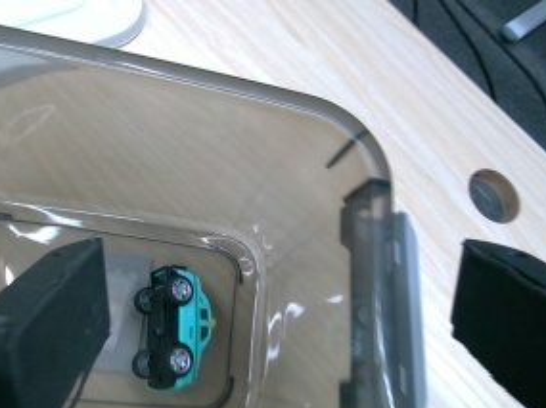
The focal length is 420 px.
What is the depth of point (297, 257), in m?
0.257
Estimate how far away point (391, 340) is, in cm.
16.2
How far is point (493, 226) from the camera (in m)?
0.336
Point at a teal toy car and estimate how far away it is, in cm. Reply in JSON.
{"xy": [171, 301], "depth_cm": 21.8}
